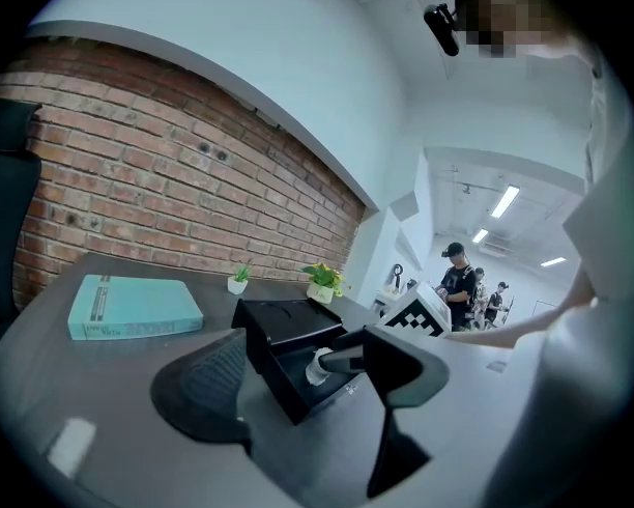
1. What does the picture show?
A black gripper reaches toward a small white item in an open black container on a dark table, with a brick wall behind.
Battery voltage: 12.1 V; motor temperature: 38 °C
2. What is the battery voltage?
12.1 V
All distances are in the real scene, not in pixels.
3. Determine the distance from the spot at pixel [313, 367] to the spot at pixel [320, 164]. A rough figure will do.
35 inches
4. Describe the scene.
A dark table stands in a white room with a curved brick wall, holding a teal book-like box, two small potted plants and an open black tray or drawer with a small white item. Black gripper jaws reach toward the tray in the foreground. A person is close by on the right, and people in dark clothes are in the background.
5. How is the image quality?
It is a brightly lit but slightly soft fisheye view with dark corners and a pixelated patch at the top right.
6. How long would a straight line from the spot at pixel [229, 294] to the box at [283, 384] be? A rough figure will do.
14 inches
